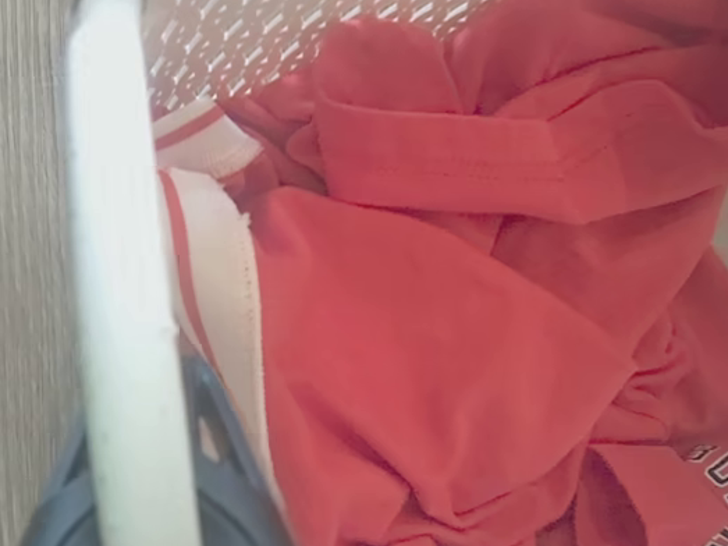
(1) What's the z-distance of the spot at pixel (469, 344) from the camera (centimeters)?
Solution: 20.1 cm
(2) What depth does the camera see the spot at pixel (336, 166) at (centimeters)?
Solution: 20.0 cm
(3) In this image, is the spot at pixel (723, 447) over 40 cm away from the camera? (Y/N)
Solution: N
